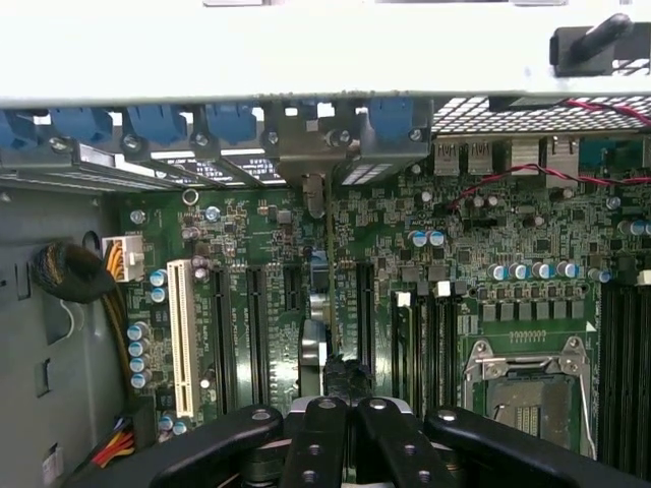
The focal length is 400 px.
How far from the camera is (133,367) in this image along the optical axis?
0.220 metres

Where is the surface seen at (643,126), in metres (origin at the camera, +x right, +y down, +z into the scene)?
(0.153, -0.059, 0.190)

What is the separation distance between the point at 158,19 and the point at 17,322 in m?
0.142

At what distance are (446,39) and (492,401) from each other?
0.719 ft

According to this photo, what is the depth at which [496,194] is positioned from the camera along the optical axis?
0.226 m

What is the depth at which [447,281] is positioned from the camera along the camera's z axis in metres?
0.228

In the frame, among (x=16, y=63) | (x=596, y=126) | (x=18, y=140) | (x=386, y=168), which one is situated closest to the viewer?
(x=16, y=63)

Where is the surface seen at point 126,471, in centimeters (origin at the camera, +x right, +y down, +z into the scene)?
(-3.8, 4.3, 7.7)

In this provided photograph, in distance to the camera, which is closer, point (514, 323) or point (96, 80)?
point (96, 80)

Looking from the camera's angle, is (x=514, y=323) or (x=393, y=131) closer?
(x=393, y=131)

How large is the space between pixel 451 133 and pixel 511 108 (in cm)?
9.6

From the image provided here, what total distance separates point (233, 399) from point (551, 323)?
0.191 m

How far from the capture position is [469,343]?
232mm

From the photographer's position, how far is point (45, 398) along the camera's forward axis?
0.169 m

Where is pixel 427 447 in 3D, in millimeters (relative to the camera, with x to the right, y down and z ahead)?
(22, 42, 84)

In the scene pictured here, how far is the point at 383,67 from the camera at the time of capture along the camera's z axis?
7.4 centimetres

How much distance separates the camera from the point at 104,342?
0.215 metres

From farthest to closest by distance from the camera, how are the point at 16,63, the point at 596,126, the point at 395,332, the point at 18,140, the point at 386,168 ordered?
the point at 395,332 > the point at 596,126 > the point at 386,168 > the point at 18,140 > the point at 16,63

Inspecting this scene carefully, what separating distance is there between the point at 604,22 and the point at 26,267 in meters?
0.199

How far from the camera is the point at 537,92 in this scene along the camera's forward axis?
76 millimetres

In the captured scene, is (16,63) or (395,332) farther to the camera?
(395,332)

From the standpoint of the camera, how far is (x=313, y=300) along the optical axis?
6.59 inches

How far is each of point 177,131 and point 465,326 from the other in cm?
19.1
